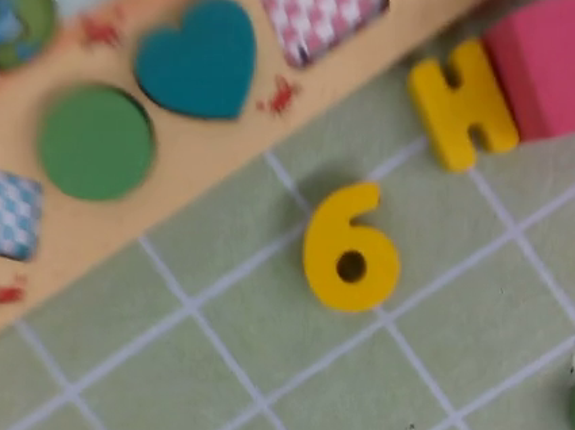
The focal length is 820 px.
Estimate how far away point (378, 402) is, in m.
0.26
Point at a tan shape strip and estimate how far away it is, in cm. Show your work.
Location: (54, 244)
Edge pixels: (87, 14), (206, 188)
Size in the image = sqrt((206 - 87)**2 + (188 - 14)**2) = 211 px
Physical size ~ 6.2 cm
Depth = focal length * physical size / size in the image = 820 * 6.2 / 211 = 24.1 cm
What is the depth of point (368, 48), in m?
0.24
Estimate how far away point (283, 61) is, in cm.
24.6
